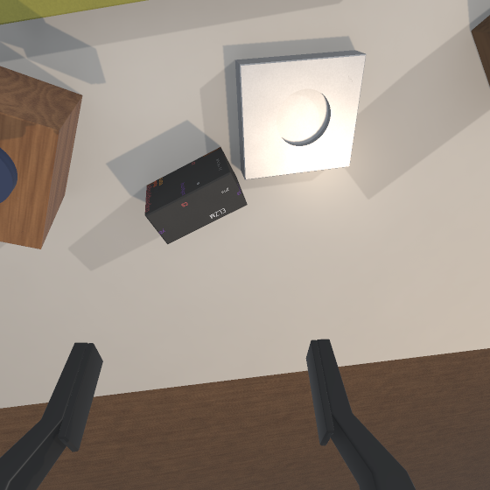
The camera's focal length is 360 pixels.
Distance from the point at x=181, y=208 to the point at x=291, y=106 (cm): 8.4
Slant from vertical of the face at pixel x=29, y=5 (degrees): 90
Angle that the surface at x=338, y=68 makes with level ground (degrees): 0
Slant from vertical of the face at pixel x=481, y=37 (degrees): 0
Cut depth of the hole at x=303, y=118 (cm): 0.4
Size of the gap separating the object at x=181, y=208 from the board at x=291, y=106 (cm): 0.4
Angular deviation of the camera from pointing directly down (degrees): 38
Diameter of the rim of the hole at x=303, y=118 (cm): 3.2
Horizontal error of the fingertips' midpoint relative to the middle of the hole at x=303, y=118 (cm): 8.1
